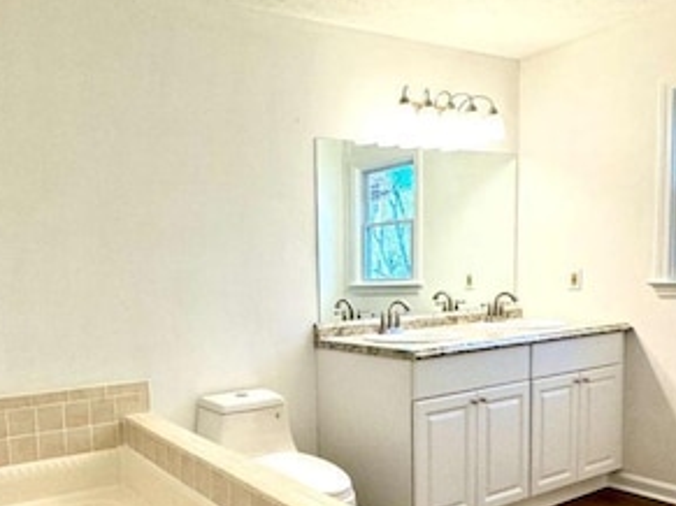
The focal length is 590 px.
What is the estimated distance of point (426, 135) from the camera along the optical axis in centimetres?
335

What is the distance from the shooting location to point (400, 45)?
3.26 meters

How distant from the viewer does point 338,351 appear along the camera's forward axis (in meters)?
2.76

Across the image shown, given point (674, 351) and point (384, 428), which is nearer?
point (384, 428)

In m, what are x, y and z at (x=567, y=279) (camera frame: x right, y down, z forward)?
(1.16, 0.18, 3.62)

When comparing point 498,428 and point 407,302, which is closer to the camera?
point 498,428

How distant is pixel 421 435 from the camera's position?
245 centimetres

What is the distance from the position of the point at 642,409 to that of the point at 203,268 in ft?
7.70

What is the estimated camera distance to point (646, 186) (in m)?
3.38

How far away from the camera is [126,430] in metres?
2.12

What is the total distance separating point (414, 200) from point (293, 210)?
0.76 m

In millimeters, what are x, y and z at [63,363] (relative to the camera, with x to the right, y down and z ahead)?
(-1038, 414, 2039)

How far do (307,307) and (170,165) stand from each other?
93 centimetres

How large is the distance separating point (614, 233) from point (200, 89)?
222cm

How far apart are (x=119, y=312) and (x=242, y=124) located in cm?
98

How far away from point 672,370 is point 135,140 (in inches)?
108

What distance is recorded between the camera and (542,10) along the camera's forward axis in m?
3.13

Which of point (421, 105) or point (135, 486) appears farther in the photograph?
point (421, 105)

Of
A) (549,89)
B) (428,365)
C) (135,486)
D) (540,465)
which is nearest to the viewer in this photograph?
(135,486)

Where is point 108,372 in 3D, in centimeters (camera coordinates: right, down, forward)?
(-91, 47, 215)

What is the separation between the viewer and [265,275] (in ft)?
8.78

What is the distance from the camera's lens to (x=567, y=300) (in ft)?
11.9

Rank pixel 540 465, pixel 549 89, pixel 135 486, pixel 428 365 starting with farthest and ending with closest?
pixel 549 89, pixel 540 465, pixel 428 365, pixel 135 486
